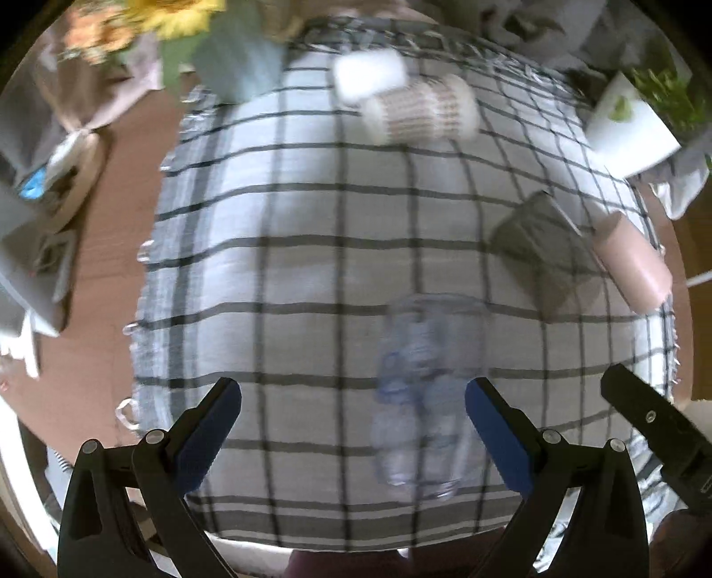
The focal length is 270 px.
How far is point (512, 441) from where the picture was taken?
0.215 ft

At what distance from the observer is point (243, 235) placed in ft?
0.69

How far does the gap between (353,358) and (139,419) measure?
0.21 m

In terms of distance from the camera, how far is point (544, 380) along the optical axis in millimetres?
193

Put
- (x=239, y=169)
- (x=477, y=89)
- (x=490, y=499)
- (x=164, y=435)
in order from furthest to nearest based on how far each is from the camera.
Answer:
(x=477, y=89), (x=239, y=169), (x=490, y=499), (x=164, y=435)

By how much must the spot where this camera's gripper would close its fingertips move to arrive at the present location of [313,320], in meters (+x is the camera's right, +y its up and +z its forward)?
(-0.029, 0.021, 0.070)

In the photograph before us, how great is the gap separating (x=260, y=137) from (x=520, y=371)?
1.090 ft

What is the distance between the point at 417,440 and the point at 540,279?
0.18 metres

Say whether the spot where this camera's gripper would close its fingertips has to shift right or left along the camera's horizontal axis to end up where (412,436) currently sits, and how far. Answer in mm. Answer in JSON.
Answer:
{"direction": "right", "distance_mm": 45}

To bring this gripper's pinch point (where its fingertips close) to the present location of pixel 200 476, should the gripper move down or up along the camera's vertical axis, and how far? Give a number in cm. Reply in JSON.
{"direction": "down", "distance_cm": 2.1}

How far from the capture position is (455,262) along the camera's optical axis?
0.21 meters

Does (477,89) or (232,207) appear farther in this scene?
(477,89)

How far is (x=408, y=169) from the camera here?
0.23 m

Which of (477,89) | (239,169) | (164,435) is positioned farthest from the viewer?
(477,89)

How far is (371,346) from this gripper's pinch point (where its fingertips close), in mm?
69

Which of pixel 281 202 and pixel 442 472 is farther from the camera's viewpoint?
pixel 281 202

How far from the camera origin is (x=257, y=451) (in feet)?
0.59

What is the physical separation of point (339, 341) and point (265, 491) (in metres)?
0.14

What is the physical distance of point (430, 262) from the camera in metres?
0.21

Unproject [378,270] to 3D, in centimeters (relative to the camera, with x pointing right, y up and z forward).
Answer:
(2.0, 2.3, 20.9)

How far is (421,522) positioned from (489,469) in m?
0.07

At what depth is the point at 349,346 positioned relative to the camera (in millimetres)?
198

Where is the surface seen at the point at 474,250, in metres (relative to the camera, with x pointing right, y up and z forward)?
(0.104, 0.043, 0.214)

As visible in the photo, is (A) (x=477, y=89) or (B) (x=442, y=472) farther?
(A) (x=477, y=89)

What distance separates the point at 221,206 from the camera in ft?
0.71

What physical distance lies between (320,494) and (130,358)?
21.3 cm

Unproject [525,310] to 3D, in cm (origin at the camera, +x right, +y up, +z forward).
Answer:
(15.1, -0.7, 20.5)
